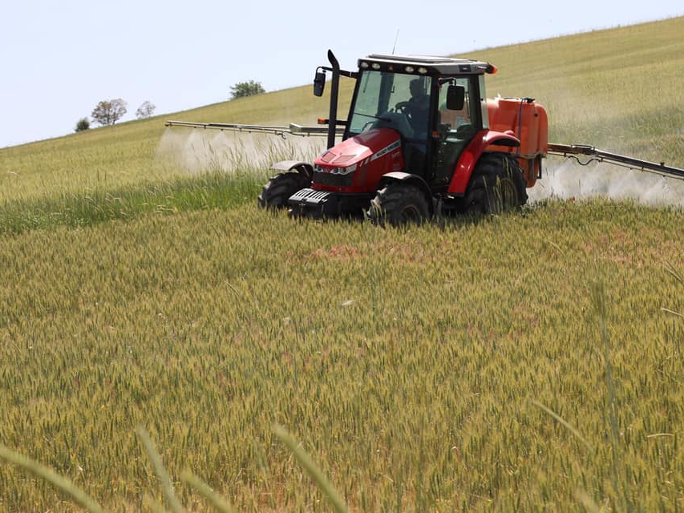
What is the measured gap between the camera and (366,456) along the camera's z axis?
412 centimetres

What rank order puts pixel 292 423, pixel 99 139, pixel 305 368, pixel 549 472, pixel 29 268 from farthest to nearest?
pixel 99 139 → pixel 29 268 → pixel 305 368 → pixel 292 423 → pixel 549 472

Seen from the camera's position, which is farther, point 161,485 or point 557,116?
point 557,116

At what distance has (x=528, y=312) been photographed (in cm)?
681

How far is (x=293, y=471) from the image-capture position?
4090 mm

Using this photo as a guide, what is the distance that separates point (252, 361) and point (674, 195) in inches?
358

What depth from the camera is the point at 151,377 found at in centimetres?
564

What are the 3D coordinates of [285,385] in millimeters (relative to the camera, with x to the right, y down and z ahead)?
(-351, 810, 5287)

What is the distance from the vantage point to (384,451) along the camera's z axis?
4197 millimetres

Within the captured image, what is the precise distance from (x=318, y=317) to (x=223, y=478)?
2929 millimetres

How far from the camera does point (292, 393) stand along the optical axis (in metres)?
5.11

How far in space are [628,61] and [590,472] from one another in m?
41.0

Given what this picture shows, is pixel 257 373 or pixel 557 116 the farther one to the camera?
pixel 557 116

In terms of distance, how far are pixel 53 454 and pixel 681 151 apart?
16.4 m

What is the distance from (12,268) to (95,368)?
14.8ft

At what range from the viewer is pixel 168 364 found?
5.93 m

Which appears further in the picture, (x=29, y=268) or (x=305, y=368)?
(x=29, y=268)

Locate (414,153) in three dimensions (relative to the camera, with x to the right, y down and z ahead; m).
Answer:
(0.92, -1.32, 10.76)

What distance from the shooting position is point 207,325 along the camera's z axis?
7076 mm

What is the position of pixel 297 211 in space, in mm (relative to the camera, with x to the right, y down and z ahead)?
(-594, -600, 11182)

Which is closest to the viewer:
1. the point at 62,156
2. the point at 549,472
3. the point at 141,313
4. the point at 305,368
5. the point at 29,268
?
the point at 549,472

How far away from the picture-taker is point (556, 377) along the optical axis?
5.05 metres

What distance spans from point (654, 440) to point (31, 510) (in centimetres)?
293
